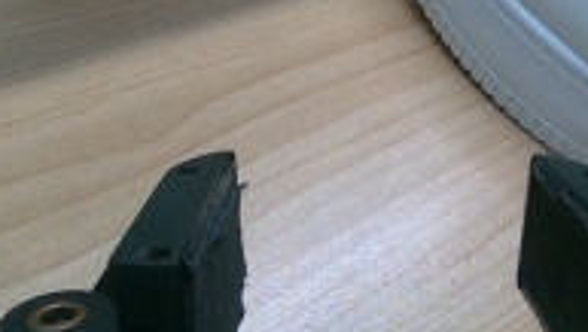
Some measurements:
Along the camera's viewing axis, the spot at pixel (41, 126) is 17.3 cm out.
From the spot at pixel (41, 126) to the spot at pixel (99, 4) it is 4.8 cm.
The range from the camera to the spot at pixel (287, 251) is 16.4 cm.
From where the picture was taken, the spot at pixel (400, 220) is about 17.6 cm away.
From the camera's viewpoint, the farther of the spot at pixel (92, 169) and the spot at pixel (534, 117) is the spot at pixel (534, 117).
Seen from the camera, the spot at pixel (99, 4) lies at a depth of 20.2 cm.
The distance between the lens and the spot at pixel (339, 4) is 22.3 cm.
